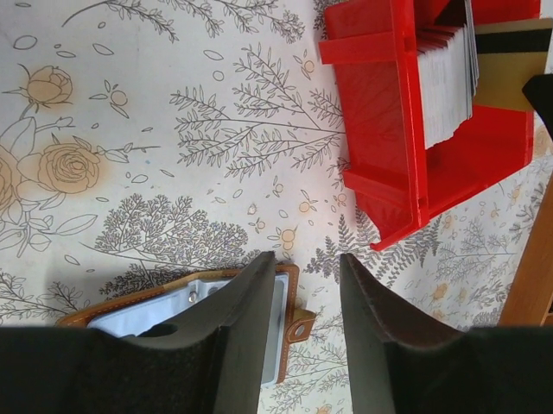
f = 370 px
<question>How far apart are the spot at (99, 120) and the spot at (149, 184) in real space, point to point?</question>
<answer>Best guess: 4.1 cm.</answer>
<question>Who's farther from the camera here, the spot at (404, 313) or the spot at (149, 184)?</question>
<answer>The spot at (149, 184) is further away.</answer>
<question>Checking: how far is the spot at (498, 142) from my camera right now?</question>
<answer>Depth: 26.8 cm.</answer>
<question>So which is further, the spot at (99, 120) or the spot at (451, 308)?</question>
<answer>I think the spot at (451, 308).</answer>
<question>Work out how far the spot at (498, 44) is from the camera's viewpoint.</question>
<answer>Approximately 21.4 cm.</answer>
<question>what is distance of the spot at (160, 198) to the camera</question>
<answer>The camera is 22.5 cm from the spot at (160, 198).</answer>
